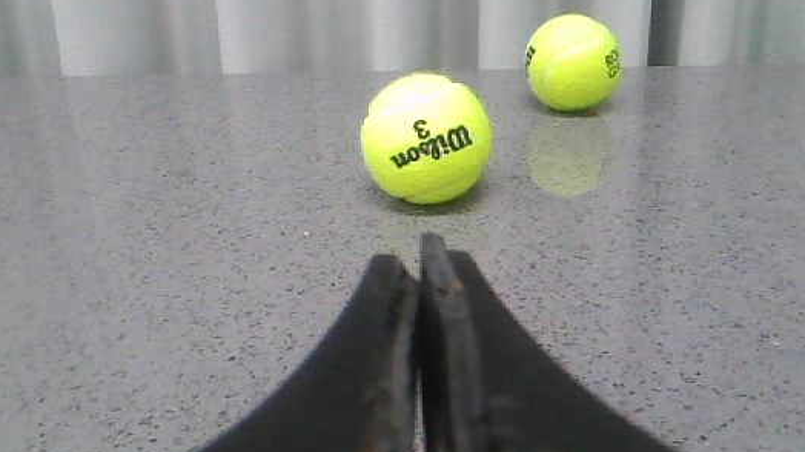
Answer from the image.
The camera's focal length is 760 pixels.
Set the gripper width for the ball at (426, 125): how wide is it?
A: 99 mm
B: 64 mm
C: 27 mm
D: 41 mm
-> B: 64 mm
